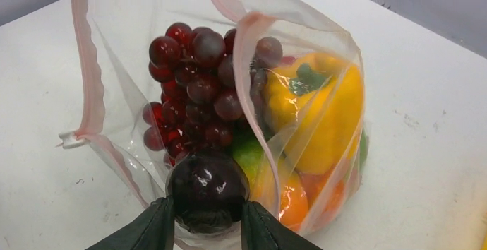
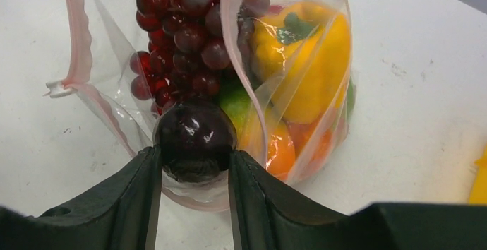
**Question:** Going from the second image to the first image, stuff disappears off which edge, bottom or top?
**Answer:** Bottom

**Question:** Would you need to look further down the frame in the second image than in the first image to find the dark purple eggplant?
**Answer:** No

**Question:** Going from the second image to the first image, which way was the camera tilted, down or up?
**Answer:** Up

